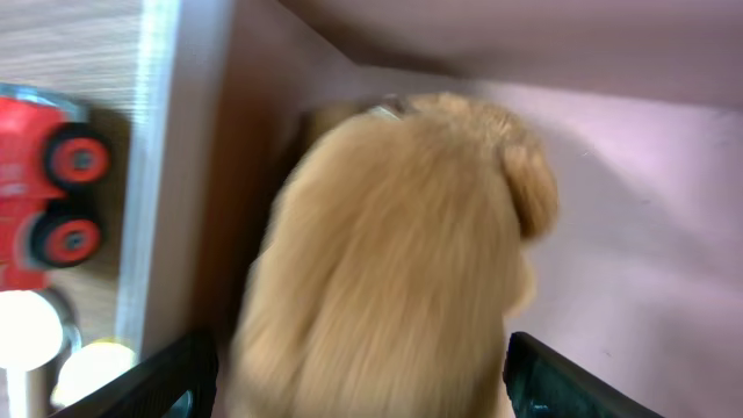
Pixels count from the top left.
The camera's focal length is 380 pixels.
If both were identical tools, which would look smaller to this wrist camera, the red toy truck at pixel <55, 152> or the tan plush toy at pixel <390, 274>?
The red toy truck.
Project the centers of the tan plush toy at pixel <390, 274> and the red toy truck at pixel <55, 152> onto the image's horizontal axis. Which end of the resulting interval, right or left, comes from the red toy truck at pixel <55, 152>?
Left.
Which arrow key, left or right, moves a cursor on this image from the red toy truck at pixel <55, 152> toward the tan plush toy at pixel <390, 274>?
Right.
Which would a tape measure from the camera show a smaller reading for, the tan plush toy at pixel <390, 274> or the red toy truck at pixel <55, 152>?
The tan plush toy.
